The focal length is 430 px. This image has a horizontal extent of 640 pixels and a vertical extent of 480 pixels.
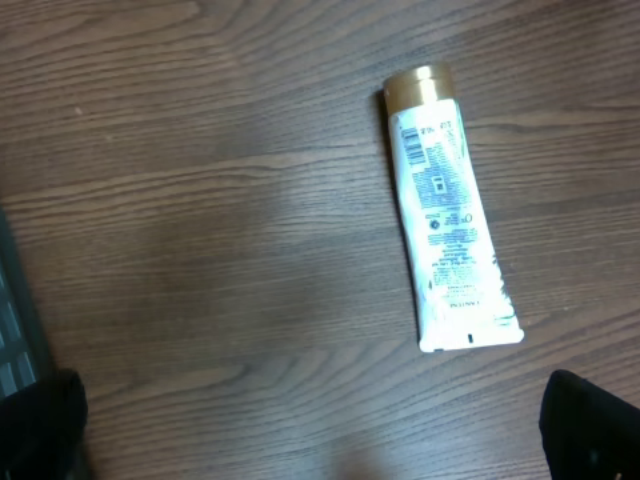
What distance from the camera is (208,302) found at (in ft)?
1.123

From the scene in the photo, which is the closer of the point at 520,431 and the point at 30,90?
the point at 30,90

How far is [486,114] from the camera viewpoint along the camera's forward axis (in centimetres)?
34.4

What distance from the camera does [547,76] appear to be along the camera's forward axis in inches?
13.56

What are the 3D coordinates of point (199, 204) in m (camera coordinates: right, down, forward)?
(-0.095, -0.028, 0.336)

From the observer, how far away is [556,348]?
1.189 feet

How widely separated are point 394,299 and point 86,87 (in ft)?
0.954

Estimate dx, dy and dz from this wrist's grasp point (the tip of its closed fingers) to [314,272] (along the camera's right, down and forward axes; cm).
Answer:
(-0.1, -0.8, 25.0)

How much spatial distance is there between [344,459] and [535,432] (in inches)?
12.07

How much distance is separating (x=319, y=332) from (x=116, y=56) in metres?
0.265

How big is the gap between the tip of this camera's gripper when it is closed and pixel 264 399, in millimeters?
277

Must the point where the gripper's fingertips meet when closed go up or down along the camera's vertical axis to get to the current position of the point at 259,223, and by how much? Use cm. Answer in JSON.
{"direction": "up", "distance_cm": 4.7}

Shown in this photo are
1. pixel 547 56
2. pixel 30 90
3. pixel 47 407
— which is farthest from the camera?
pixel 547 56

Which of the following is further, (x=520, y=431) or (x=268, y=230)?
(x=520, y=431)

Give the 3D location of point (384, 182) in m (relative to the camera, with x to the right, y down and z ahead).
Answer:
(0.050, -0.046, 0.343)

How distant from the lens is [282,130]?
335 mm

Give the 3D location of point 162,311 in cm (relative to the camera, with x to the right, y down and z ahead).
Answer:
(-12.6, 5.7, 34.1)

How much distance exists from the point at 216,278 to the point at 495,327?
21.5cm

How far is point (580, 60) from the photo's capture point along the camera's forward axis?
0.345 meters

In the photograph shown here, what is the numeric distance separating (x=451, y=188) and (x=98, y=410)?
325 mm

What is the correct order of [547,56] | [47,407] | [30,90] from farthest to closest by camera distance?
[547,56]
[30,90]
[47,407]

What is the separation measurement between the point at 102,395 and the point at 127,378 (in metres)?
0.026

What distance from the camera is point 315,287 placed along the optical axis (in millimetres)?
346

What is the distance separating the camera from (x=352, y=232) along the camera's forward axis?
1.131 feet

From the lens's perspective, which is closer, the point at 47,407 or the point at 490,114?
the point at 47,407

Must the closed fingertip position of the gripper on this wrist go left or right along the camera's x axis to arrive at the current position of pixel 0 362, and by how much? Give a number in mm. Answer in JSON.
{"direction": "left", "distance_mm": 192}

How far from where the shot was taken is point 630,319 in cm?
36.4
